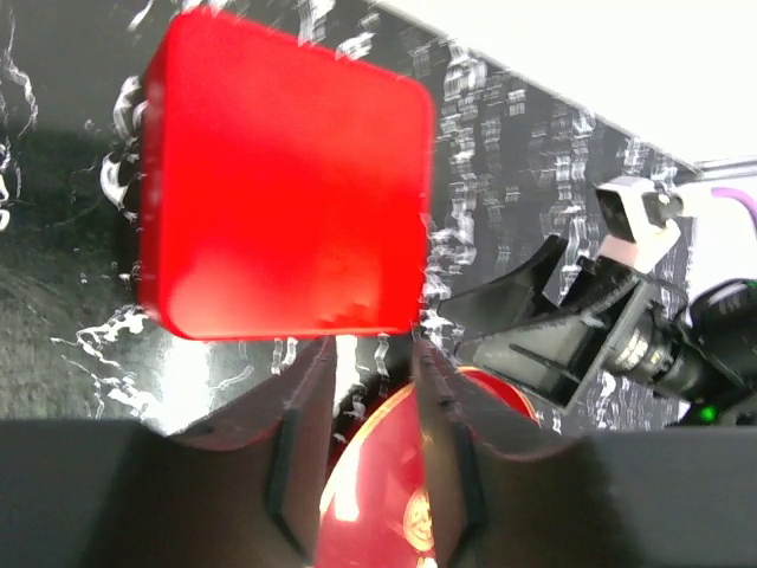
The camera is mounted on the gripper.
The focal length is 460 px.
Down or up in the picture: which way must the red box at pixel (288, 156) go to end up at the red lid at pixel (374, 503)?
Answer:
down
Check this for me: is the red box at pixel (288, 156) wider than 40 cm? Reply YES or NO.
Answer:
NO
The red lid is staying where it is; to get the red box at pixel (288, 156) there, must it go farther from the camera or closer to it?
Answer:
farther
